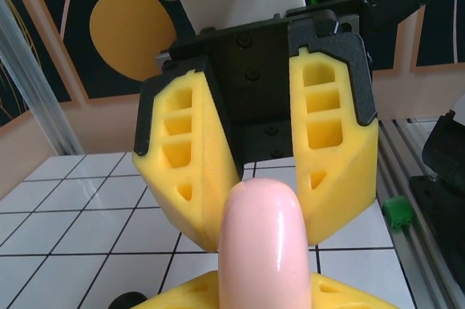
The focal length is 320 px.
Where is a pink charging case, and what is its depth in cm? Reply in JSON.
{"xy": [264, 255], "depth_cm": 6.3}
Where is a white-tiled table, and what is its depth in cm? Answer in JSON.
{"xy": [73, 223], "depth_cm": 53.0}
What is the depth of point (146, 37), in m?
0.632
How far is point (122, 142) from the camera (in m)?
0.775
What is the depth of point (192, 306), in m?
0.070
